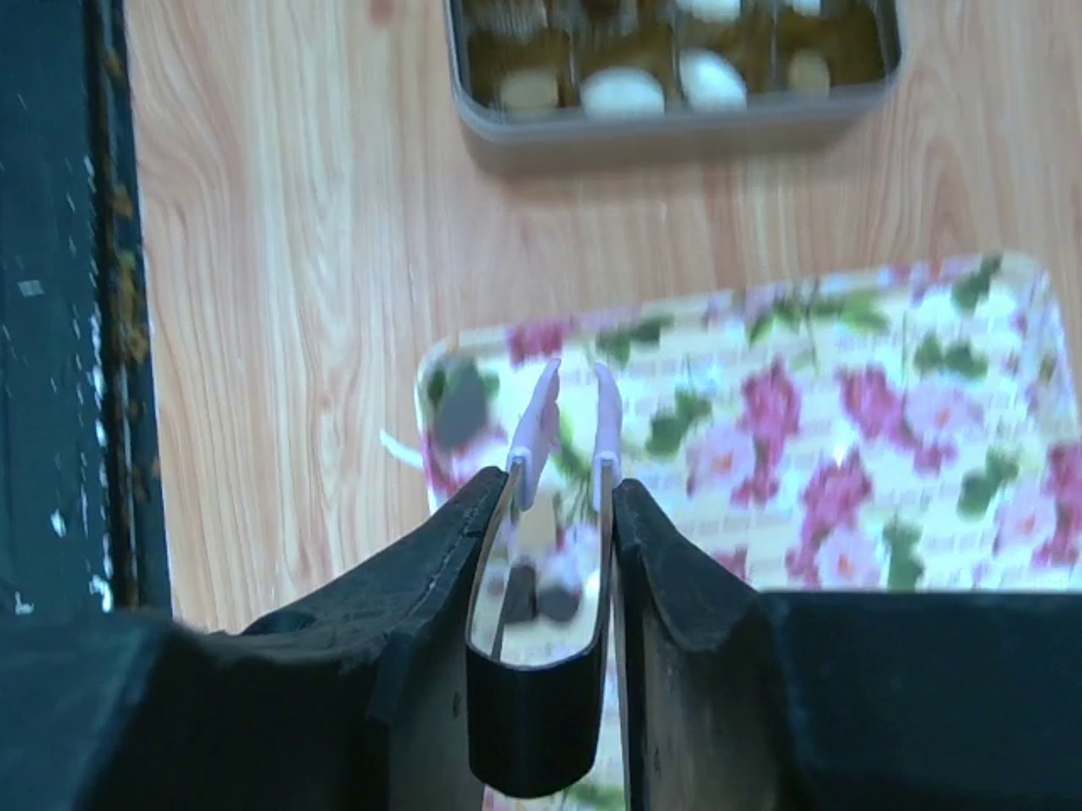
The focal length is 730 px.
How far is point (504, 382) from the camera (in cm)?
32.8
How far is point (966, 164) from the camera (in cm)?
35.1
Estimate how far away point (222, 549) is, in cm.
31.9
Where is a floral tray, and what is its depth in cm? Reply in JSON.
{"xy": [856, 431], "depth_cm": 33.7}
